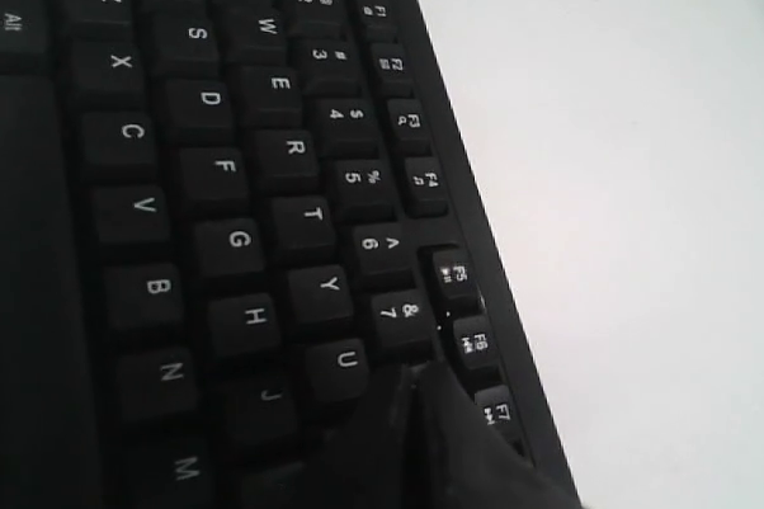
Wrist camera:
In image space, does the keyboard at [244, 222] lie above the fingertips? Yes.
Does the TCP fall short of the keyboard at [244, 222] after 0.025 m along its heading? yes
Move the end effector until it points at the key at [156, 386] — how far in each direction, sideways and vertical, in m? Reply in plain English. Approximately 0.051 m left and 0.007 m up.
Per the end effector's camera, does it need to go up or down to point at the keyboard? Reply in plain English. Direction: up.
